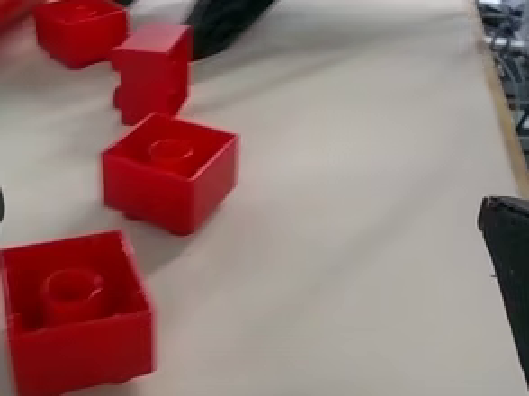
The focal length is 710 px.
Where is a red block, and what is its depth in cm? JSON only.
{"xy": [80, 314], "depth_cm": 15.1}
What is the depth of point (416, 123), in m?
0.267
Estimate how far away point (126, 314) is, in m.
0.146
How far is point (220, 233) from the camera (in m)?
0.209
